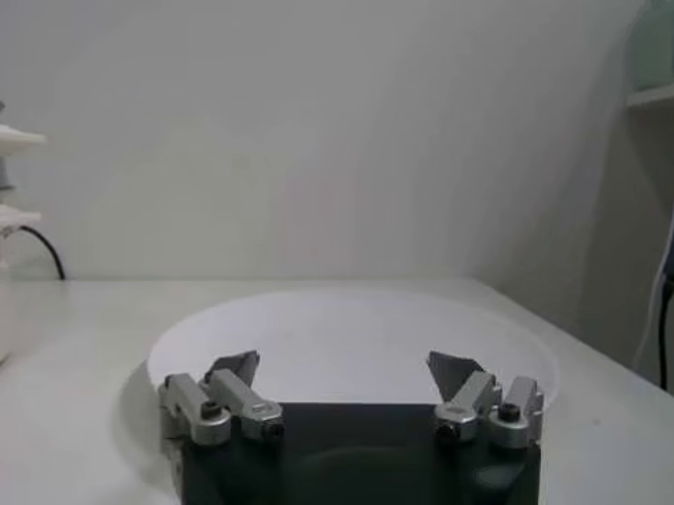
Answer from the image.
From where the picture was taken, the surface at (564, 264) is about 773 mm away.
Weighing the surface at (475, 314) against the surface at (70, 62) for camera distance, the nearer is the surface at (475, 314).
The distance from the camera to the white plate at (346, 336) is 445 mm.
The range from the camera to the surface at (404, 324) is 465 mm.
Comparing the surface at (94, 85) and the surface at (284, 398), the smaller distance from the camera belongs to the surface at (284, 398).
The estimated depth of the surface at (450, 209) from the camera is 732 mm.
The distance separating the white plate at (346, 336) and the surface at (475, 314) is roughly 130 mm.
